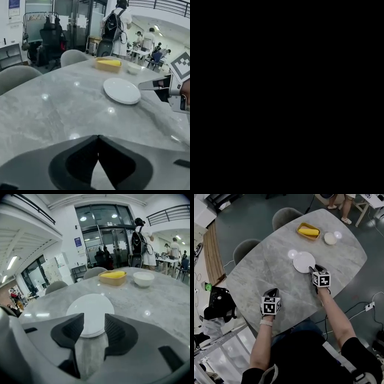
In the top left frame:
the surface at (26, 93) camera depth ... 27.0 cm
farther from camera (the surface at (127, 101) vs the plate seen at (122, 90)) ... the plate seen at (122, 90)
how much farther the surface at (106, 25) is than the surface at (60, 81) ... 86.1 cm
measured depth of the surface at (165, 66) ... 376.6 cm
